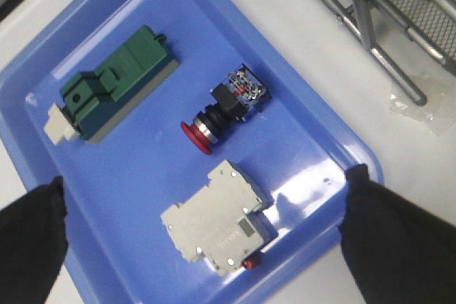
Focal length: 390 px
A gripper closing on the green block needs an opening of about 5.0cm.
End to end, the green block spans about 11.6cm.
